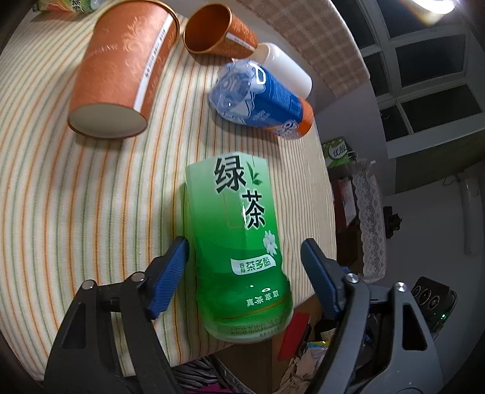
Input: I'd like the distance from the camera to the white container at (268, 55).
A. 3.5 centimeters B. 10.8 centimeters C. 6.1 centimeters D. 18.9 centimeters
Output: D.
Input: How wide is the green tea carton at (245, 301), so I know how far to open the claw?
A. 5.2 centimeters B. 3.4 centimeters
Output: A.
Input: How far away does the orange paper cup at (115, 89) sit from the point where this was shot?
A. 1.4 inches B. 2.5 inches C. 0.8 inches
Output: B.
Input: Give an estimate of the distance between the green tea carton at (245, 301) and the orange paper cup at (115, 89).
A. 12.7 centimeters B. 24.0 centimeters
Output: A.
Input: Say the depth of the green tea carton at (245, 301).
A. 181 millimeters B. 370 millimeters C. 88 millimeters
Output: C.
